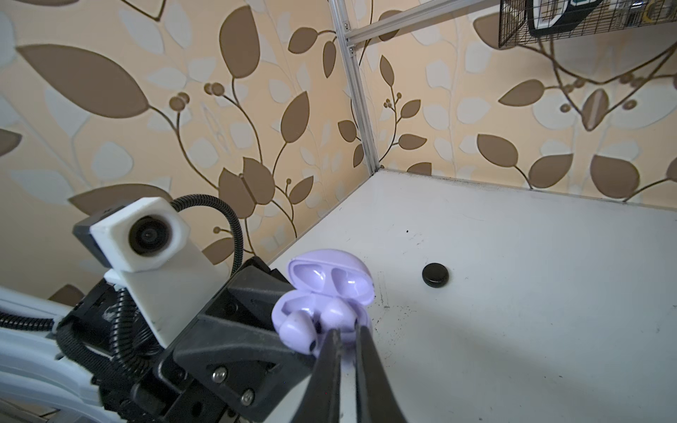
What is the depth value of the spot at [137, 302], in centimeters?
Roughly 13.4 centimeters from the viewpoint.
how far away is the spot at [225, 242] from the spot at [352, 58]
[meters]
roughly 0.653 meters
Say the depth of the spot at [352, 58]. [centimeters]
That's 77.1 centimeters.
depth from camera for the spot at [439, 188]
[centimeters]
Depth: 70.8 centimeters.
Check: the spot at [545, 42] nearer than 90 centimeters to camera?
yes
